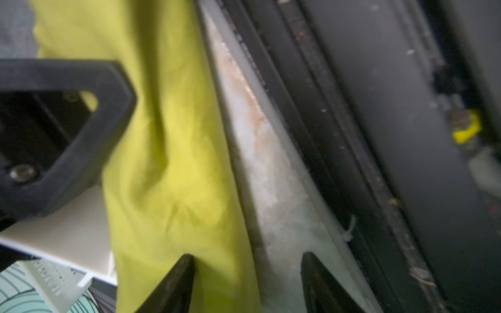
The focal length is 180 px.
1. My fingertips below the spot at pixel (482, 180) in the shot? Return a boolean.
true
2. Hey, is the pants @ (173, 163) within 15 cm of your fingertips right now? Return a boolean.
true
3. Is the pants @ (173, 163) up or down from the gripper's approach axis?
up
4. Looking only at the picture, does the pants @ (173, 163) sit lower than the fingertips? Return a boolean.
false
